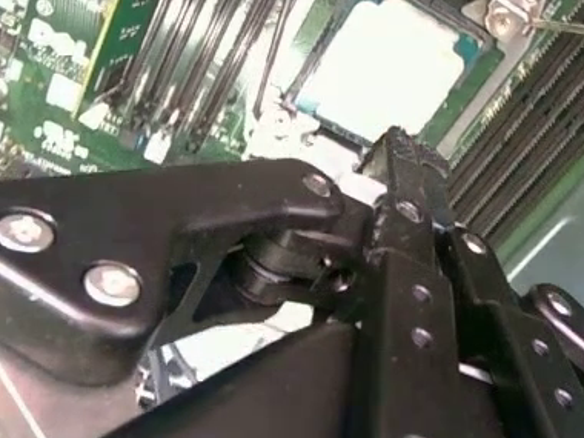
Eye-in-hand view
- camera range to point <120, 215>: 8.3 centimetres
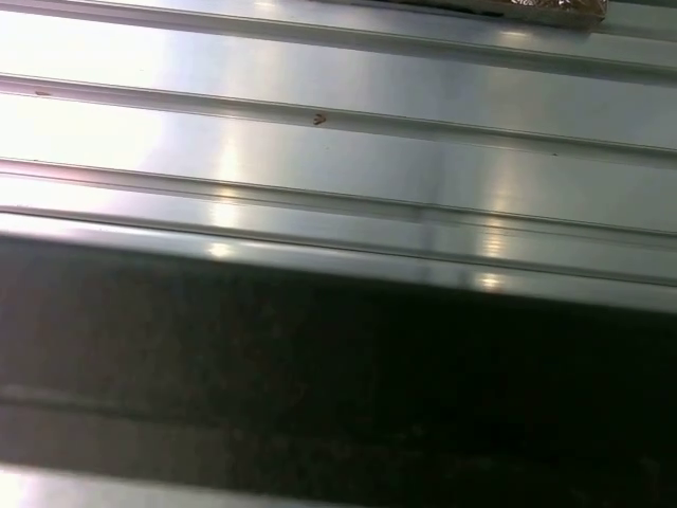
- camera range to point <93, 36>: 19.9 centimetres
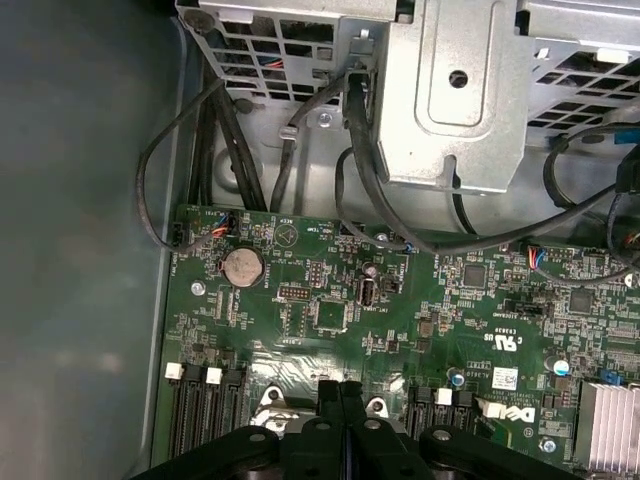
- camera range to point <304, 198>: 22.7 centimetres
